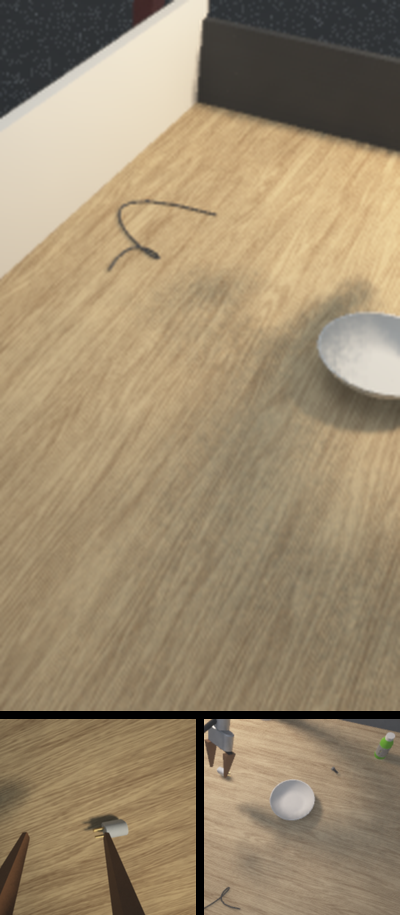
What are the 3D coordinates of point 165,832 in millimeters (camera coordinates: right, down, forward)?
(117, 28, 267)

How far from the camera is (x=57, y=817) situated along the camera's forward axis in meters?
0.219

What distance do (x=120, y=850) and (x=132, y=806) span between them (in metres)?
0.084

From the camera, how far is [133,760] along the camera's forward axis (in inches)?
8.81

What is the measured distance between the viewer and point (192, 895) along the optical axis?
0.316 metres

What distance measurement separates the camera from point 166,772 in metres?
0.240

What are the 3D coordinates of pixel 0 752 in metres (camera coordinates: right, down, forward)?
(-0.150, -0.100, 0.176)

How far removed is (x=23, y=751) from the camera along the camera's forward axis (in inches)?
7.23

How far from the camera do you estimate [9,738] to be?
17.5 cm

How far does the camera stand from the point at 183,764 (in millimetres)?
243

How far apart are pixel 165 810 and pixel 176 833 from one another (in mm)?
52

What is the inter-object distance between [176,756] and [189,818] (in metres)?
0.111

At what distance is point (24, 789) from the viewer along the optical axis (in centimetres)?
19.6

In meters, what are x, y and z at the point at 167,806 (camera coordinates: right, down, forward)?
(0.116, -0.019, 0.255)

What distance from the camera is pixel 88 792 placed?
22.0 cm
